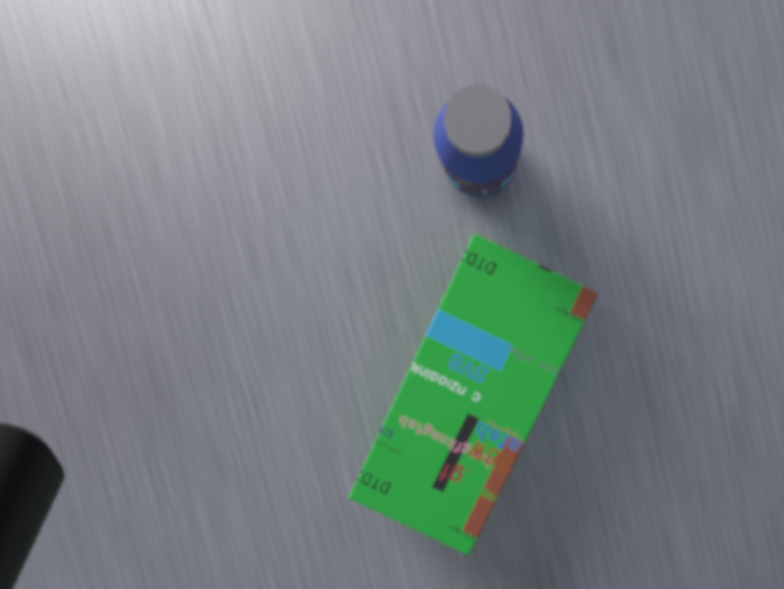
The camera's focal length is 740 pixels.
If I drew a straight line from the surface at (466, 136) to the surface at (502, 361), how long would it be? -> 13.4 centimeters
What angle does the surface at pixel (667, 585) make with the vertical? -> 90°
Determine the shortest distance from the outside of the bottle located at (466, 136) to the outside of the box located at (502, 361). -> 2.5 centimeters
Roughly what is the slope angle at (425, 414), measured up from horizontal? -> 0°
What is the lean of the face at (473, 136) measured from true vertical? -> 90°
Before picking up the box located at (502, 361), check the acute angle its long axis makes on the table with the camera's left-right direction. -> 65°
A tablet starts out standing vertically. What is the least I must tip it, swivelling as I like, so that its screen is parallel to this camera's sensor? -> 82°
